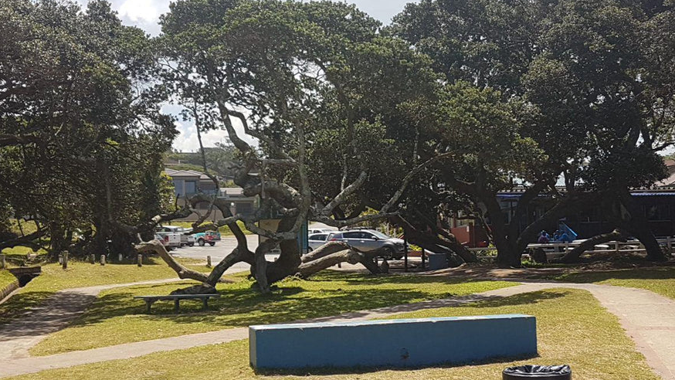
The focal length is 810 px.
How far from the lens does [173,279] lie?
32684 mm

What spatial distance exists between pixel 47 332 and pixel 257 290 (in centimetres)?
810

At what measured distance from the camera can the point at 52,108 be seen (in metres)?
23.5

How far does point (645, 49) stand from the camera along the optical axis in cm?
2863

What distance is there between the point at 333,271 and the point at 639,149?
13057 mm

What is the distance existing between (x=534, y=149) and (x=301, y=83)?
330 inches

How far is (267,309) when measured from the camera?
1979 cm

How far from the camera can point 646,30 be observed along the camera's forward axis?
1131 inches

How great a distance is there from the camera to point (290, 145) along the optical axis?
28.4 metres

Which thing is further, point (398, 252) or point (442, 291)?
point (398, 252)

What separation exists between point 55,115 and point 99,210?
3671 mm

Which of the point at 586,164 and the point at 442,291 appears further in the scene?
the point at 586,164

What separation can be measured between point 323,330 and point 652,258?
23841 mm

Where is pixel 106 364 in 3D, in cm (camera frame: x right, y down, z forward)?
(-340, 258, 1216)

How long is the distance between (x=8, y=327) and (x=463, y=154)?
47.2 ft

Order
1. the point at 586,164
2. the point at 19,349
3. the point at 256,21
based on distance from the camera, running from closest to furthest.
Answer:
the point at 19,349 → the point at 256,21 → the point at 586,164

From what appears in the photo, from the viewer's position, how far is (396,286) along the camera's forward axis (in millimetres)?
24329

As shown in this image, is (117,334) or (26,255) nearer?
(117,334)

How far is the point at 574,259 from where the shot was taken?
3274 centimetres

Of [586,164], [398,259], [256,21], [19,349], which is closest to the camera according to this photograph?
[19,349]

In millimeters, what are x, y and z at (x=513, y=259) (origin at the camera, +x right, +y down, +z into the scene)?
(6910, 2714, 31628)

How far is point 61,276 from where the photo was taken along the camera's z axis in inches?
1295

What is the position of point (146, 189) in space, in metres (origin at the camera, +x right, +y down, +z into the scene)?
(-9.52, -0.03, 40.86)
